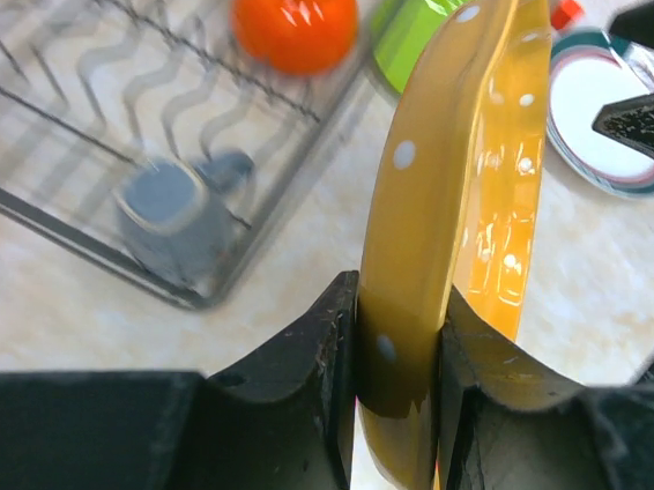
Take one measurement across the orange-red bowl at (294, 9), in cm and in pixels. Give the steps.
Actual span ≈ 10.0 cm
Edge pixels: (232, 10), (357, 10)
Apparent span = 357 - 232 = 125 px
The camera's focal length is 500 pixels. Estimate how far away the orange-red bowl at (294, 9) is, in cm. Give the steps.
Depth = focal length × actual span / apparent span = 500 × 10.0 / 125 = 40.0 cm
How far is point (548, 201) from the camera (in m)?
0.490
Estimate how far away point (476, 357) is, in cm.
8.5
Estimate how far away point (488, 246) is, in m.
0.219
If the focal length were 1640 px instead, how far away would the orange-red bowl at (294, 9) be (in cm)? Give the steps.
Depth = focal length × actual span / apparent span = 1640 × 10.0 / 125 = 131.2 cm
